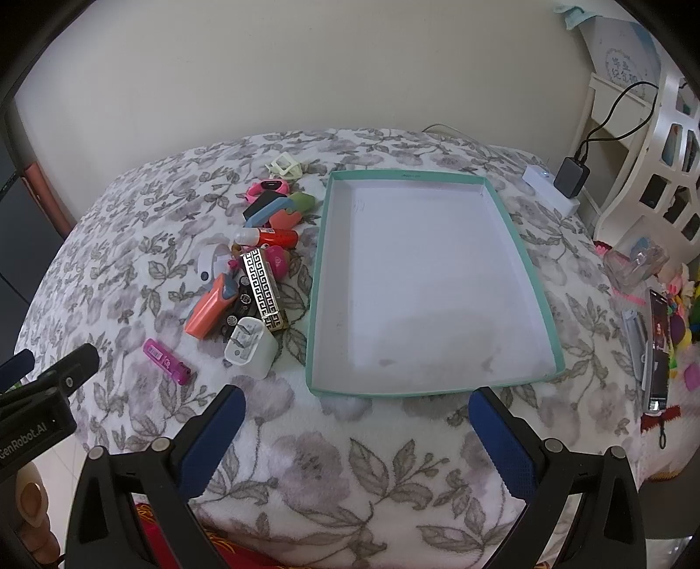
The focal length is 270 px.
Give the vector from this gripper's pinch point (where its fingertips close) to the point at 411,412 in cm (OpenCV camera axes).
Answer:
(4.6, 4.9, 8.0)

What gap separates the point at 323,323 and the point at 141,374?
0.22 meters

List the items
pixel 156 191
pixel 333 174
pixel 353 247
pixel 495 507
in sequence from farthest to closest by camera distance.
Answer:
pixel 156 191 > pixel 333 174 > pixel 353 247 > pixel 495 507

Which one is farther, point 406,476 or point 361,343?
point 361,343

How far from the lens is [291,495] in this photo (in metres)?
0.17

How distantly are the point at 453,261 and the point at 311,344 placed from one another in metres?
0.18

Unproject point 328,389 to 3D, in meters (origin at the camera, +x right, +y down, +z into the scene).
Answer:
(-0.022, 0.068, 0.221)

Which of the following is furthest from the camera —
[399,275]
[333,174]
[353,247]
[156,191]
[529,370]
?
[156,191]

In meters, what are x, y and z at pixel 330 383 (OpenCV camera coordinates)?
(-0.021, 0.064, 0.224)

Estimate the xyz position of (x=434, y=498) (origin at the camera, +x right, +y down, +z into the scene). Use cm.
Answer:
(6.3, 15.0, 16.8)

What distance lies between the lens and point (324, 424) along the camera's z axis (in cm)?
20.7

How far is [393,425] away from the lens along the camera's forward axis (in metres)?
0.20

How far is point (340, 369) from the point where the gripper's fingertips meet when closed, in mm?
103

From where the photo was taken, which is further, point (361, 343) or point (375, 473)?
point (361, 343)

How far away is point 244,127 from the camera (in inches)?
20.23

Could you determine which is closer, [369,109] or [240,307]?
[240,307]

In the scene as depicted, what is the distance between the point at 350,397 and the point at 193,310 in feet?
0.60

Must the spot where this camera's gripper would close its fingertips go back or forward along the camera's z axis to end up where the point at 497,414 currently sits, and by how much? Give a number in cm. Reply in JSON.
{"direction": "back", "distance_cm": 4.7}

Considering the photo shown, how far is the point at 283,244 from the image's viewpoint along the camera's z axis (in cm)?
28.9

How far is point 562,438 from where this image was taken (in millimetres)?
178

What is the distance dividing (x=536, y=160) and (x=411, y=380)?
1.858 ft

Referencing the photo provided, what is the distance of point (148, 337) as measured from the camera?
25.4cm

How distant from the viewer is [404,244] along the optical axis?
0.30 metres

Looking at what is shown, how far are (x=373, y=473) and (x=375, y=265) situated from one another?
20.4 centimetres

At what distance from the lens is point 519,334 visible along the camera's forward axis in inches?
9.27

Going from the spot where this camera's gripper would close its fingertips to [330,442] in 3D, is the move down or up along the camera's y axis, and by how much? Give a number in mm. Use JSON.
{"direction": "down", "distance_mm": 72}

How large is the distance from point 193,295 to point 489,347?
0.33 metres
